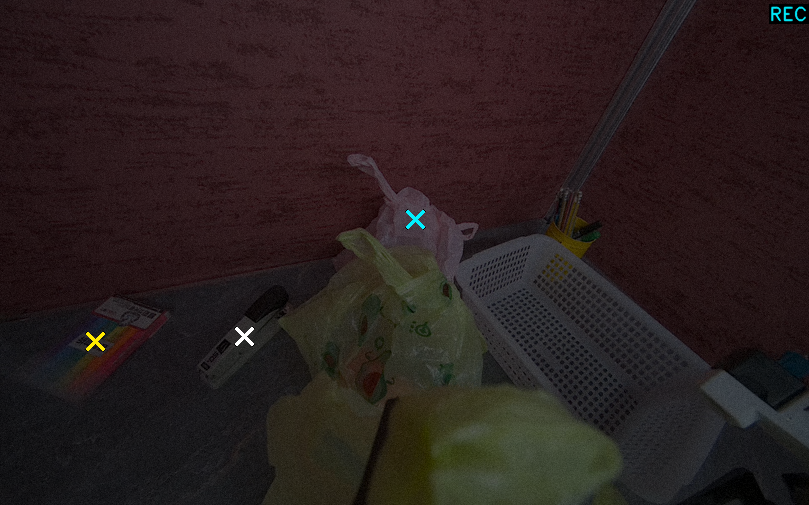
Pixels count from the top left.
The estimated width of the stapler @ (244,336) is 5.3 cm.
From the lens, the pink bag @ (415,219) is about 44.7 cm away.
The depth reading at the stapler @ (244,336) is 40.5 cm.
